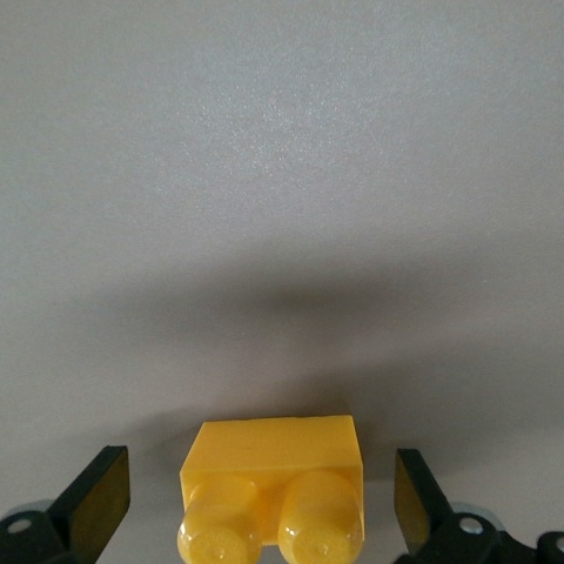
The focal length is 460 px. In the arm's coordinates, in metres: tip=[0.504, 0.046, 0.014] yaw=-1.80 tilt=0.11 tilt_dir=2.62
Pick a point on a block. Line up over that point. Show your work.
Block: pixel (273, 488)
Spot straight below the gripper: (264, 459)
Offset right in the image ~ 0.004 m
Offset up in the image ~ -0.003 m
Image right, in the arm's axes = (cos(yaw), sin(yaw)) = (cos(-1.80), sin(-1.80)) = (-0.227, -0.974)
Image up, in the arm's axes = (-sin(yaw), cos(yaw)) = (0.974, -0.227)
Move = offset right * image right + offset up * image up = 0.004 * (-0.227, -0.974) + (-0.003) * (0.974, -0.227) = (-0.004, -0.003) m
Target = tip + move = (0.504, 0.046) + (-0.004, -0.003) = (0.500, 0.043) m
Distance to move = sqrt((-0.004)**2 + (-0.003)**2) = 0.005 m
Lined up before the move (within 0.02 m)? 0.005 < 0.02, so yes
